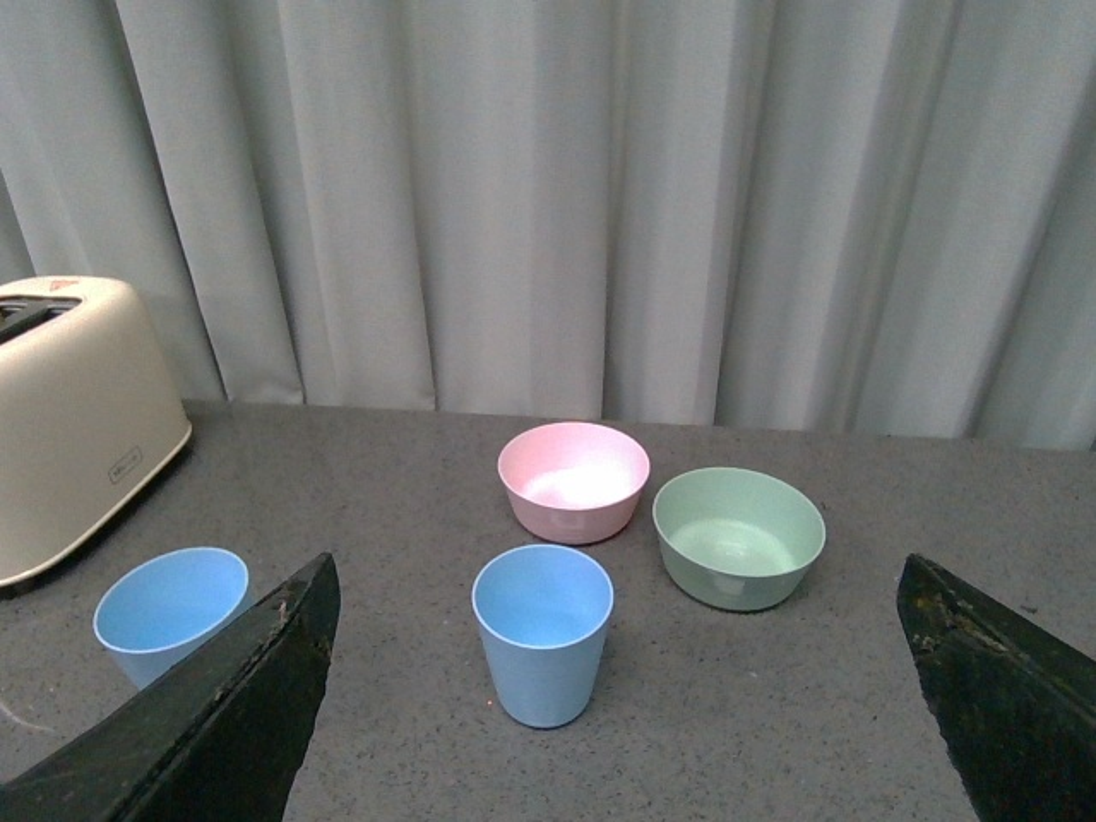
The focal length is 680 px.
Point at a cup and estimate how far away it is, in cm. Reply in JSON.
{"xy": [542, 598], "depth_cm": 41.3}
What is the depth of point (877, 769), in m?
0.364
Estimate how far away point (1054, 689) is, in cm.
7.2
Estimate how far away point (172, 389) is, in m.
0.607
